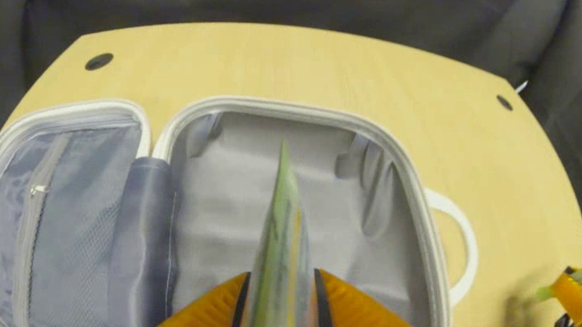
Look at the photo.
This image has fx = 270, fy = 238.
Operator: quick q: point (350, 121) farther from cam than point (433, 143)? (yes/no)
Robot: no
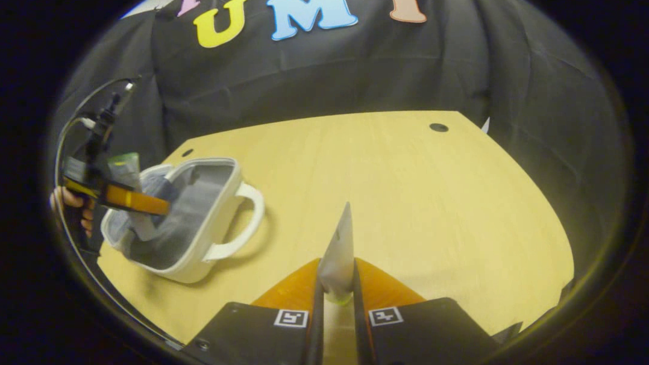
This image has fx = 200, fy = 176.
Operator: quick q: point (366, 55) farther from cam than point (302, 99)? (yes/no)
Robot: no
